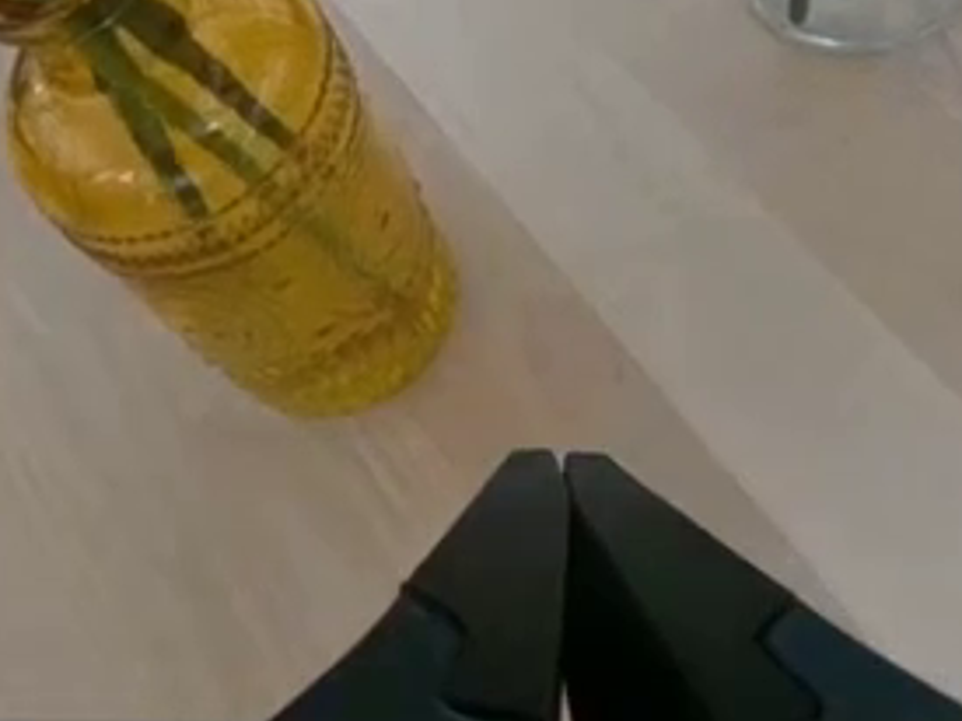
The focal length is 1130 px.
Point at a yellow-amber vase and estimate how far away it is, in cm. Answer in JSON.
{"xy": [295, 271], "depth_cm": 21.7}
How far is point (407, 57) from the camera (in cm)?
31.4
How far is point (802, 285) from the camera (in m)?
0.254
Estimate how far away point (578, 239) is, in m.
0.274
